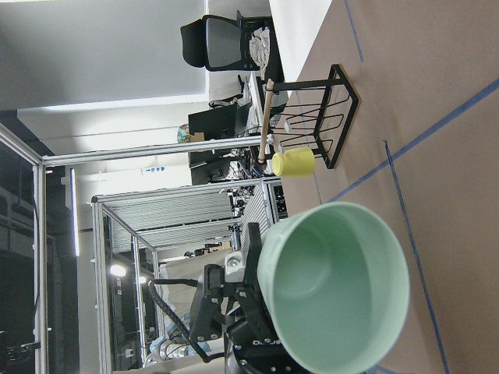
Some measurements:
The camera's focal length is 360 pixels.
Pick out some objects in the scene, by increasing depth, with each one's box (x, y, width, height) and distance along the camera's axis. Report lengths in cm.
1. yellow cup: [272, 146, 43, 31], 83.3 cm
2. black metal rack: [271, 64, 88, 105], 91.7 cm
3. white cloth: [250, 27, 20, 50], 315.8 cm

